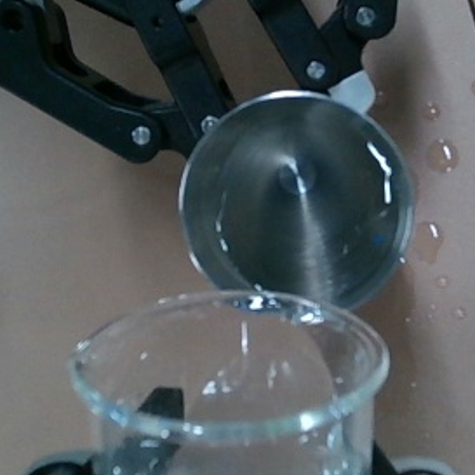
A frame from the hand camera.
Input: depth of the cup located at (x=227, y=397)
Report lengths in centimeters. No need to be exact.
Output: Around 15 cm
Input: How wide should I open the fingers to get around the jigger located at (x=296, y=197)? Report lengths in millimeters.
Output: Around 47 mm
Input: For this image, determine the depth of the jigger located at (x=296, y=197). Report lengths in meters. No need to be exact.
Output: Around 0.15 m
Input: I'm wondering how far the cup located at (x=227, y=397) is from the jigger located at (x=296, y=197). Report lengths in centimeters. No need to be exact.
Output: Around 5 cm
